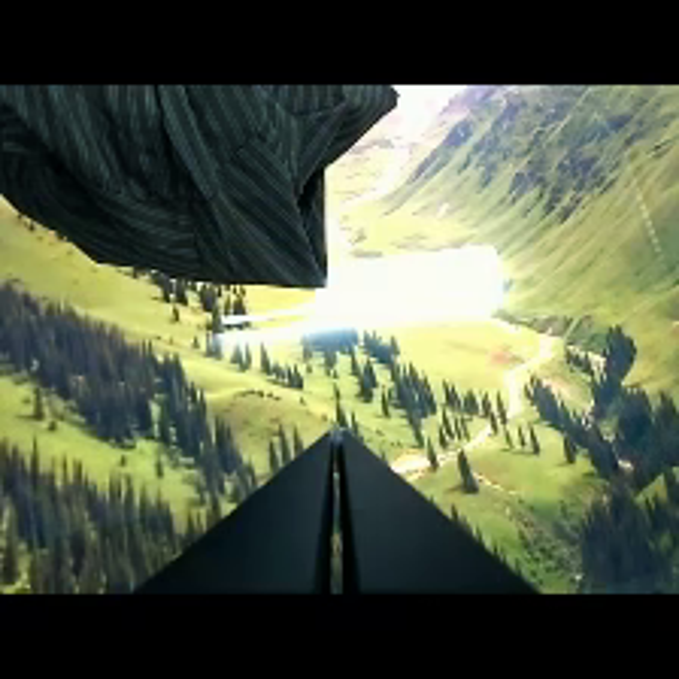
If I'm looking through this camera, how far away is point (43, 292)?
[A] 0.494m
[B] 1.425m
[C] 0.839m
[A] 0.494m

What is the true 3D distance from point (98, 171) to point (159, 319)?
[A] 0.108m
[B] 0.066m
[A] 0.108m

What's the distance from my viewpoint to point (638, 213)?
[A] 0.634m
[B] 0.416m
[A] 0.634m

